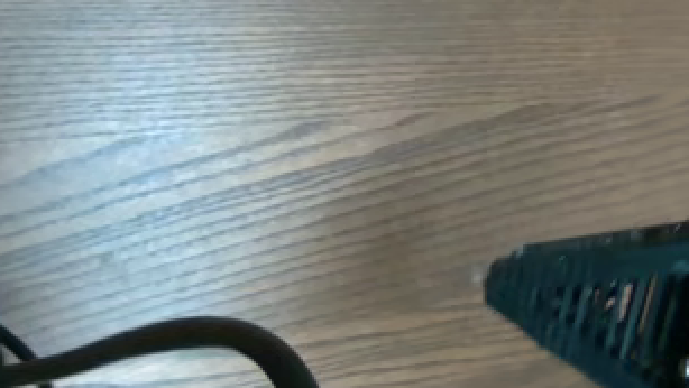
Input: Work out how far the point at (503, 111) is from the camera's viewpoint.
1) 943 mm 2) 487 mm
Output: 2
Input: distance from camera to the point at (625, 189)?
1) 528 mm 2) 4049 mm 3) 2053 mm 4) 1041 mm
Output: 1
Input: Distance of the point at (95, 303) from the lens?
1) 377 mm 2) 574 mm
Output: 1
Input: Compute the depth of the point at (324, 14) in camera coordinates.
1) 111 mm 2) 278 mm 3) 176 mm 4) 438 mm
Output: 4
